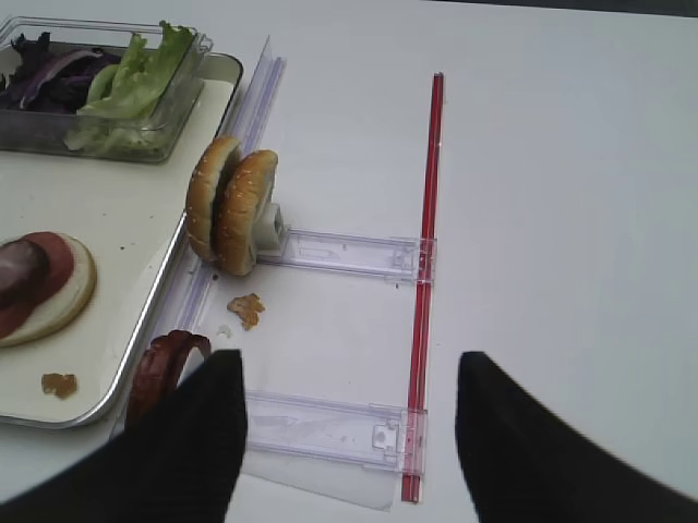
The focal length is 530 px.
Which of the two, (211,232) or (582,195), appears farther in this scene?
(582,195)

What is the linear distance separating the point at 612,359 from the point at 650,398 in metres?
0.03

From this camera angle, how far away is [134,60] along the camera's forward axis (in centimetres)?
47.6

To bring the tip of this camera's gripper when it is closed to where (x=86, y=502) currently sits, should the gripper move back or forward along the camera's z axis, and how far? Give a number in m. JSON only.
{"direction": "back", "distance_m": 0.055}

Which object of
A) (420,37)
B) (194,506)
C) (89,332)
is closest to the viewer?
(194,506)

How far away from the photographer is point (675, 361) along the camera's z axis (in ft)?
1.15

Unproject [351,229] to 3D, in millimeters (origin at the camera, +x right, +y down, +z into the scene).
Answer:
(0, -12, 418)

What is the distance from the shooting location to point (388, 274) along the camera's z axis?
0.39 m

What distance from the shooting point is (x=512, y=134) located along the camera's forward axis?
0.48 meters

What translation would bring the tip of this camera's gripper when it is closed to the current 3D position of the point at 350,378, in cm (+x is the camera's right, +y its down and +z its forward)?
(-0.1, 5.4, 22.8)

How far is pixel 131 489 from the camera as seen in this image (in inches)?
2.64

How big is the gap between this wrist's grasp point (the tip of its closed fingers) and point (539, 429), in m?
0.05

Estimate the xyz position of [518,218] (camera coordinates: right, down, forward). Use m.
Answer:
(0.131, -0.021, 0.421)

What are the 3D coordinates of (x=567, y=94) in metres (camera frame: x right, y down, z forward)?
(0.205, -0.144, 0.510)

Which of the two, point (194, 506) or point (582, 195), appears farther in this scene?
point (582, 195)

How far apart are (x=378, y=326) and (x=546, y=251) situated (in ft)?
0.47

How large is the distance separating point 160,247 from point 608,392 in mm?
329

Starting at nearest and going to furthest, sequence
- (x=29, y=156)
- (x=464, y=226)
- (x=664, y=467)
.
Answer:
(x=664, y=467)
(x=464, y=226)
(x=29, y=156)

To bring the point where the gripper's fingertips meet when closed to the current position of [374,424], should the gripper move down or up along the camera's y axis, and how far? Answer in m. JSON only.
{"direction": "down", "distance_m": 0.078}

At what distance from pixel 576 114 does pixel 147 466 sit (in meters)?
0.50

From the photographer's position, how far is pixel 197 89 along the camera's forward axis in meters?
0.51

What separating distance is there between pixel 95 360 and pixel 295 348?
132 millimetres

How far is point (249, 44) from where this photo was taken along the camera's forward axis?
566 mm

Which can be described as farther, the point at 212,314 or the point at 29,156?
the point at 29,156

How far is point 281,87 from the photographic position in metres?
0.53

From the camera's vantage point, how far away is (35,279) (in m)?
0.36

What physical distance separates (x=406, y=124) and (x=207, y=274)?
0.23 metres
